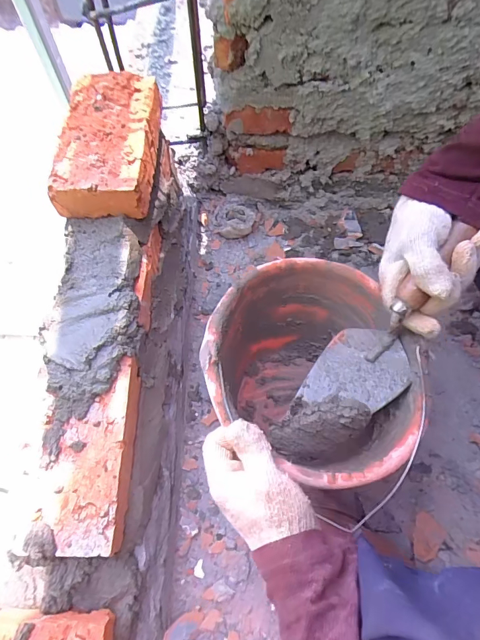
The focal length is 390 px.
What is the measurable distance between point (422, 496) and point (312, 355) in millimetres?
234

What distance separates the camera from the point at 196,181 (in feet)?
2.191

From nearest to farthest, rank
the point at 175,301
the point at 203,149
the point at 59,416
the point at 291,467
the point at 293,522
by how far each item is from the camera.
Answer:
the point at 293,522, the point at 291,467, the point at 59,416, the point at 175,301, the point at 203,149

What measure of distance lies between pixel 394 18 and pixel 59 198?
42.5 centimetres

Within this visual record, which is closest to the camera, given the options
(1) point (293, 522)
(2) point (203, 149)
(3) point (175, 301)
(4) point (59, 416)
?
(1) point (293, 522)

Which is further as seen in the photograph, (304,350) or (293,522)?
(304,350)

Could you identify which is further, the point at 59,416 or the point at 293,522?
the point at 59,416

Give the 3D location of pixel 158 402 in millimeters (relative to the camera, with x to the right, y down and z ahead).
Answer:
(-97, 98, 456)

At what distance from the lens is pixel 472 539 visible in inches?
19.29

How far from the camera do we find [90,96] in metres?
0.466

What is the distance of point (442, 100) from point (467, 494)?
20.88 inches

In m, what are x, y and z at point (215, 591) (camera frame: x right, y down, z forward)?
(-0.030, 0.330, 0.469)

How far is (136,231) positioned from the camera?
0.450 meters

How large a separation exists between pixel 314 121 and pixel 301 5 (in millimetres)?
151

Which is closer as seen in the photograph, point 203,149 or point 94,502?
point 94,502

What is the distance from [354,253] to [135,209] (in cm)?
39.2

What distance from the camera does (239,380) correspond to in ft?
1.781

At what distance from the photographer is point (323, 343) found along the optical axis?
541 millimetres

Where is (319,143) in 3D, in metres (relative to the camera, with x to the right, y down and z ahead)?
(0.123, -0.274, 0.598)

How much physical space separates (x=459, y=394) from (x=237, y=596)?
412 mm

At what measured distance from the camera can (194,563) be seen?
0.485 metres

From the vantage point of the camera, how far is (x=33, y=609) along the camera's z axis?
35.4cm

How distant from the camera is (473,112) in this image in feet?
1.770
